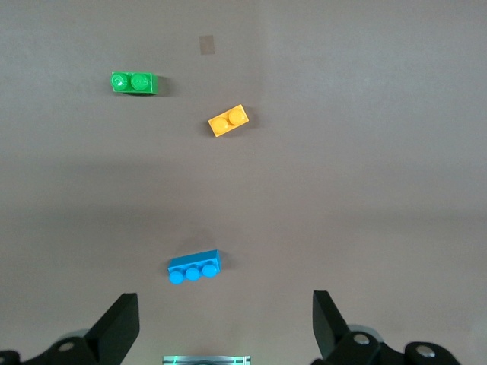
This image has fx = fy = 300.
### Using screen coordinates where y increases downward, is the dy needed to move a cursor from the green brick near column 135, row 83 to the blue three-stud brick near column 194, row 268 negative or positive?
positive

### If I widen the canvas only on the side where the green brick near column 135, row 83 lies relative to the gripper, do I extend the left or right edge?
left

